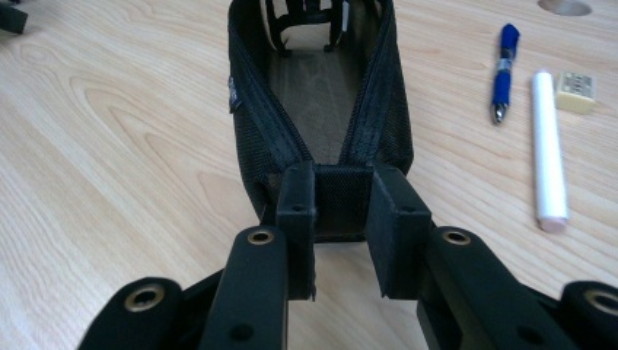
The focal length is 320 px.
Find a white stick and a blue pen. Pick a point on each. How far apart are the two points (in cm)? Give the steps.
White stick: pixel (553, 215), depth ≈ 15.9 cm
Blue pen: pixel (509, 38), depth ≈ 27.5 cm
Offset in the image plane ≈ 14.9 cm
Depth offset = 27.5 − 15.9 = 11.6 cm
Straight-line distance = √(offset in the image plane² + depth offset²) = √(14.9² + 11.6²) = 18.9 cm
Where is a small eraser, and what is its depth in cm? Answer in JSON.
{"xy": [576, 86], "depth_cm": 22.3}
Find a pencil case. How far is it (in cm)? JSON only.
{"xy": [303, 120], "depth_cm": 22.8}
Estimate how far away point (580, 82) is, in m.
0.23
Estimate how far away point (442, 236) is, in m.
0.07
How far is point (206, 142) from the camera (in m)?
0.22
